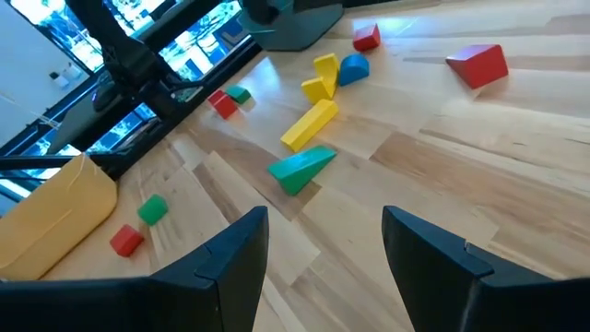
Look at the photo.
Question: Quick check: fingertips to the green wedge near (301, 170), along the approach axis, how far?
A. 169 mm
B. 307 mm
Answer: A. 169 mm

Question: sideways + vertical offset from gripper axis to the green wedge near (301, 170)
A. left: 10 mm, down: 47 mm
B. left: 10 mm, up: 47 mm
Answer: A. left: 10 mm, down: 47 mm

